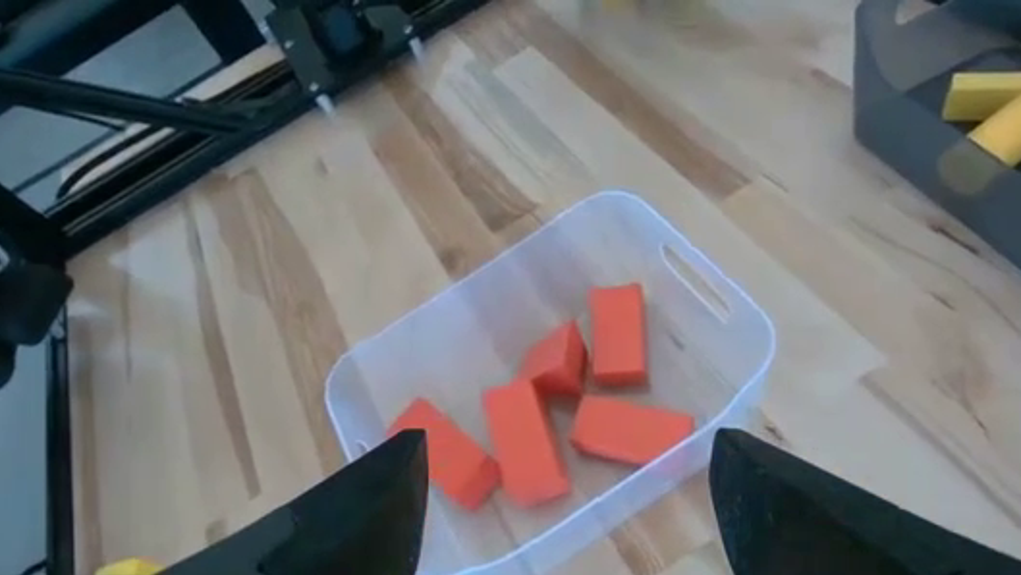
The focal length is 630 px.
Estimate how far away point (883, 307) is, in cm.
34.4
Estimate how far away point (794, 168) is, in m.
0.412
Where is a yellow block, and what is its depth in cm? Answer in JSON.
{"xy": [983, 89], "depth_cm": 36.4}
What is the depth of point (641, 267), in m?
0.405
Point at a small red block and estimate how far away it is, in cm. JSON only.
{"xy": [624, 433], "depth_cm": 33.2}
